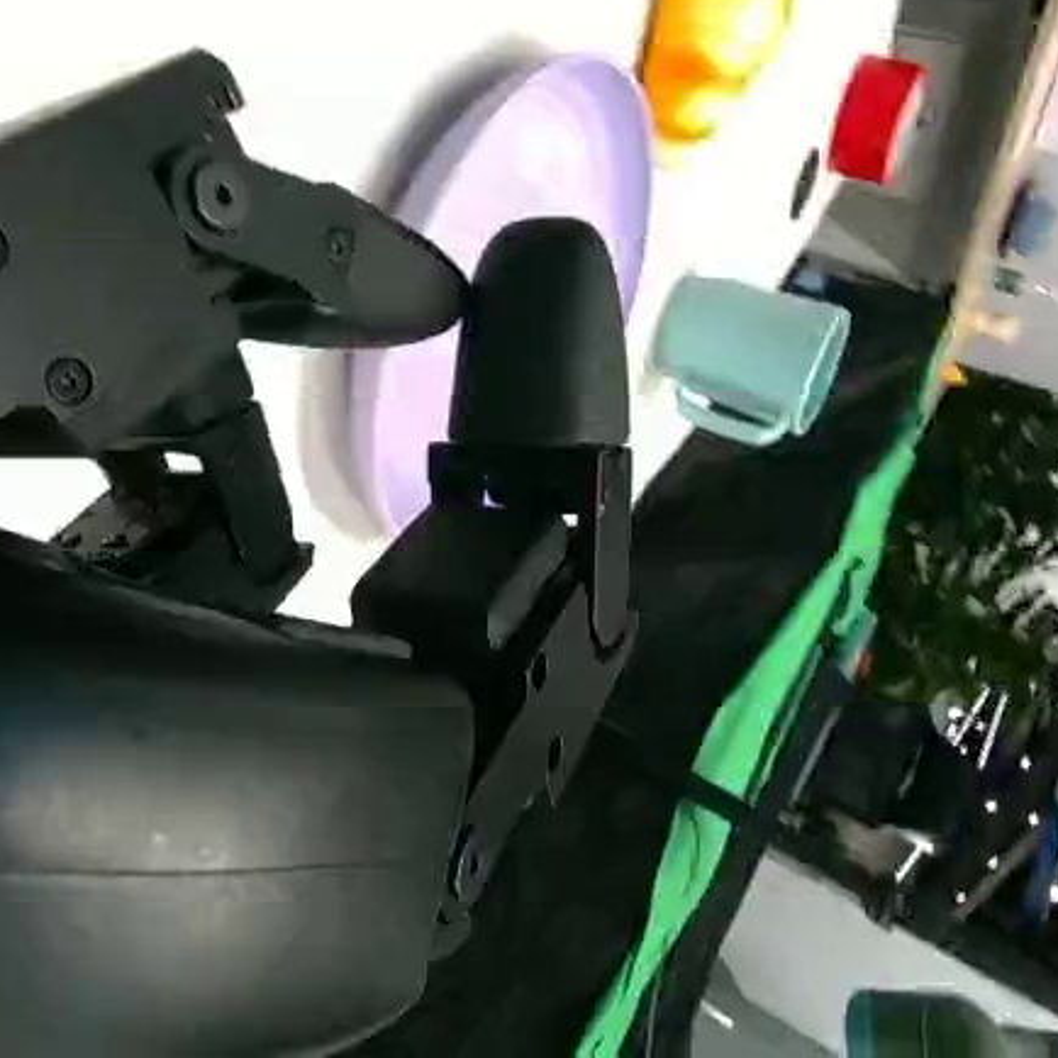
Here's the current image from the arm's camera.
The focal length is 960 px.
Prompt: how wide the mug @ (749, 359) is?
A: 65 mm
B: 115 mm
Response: B

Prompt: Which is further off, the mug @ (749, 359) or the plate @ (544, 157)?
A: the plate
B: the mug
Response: B

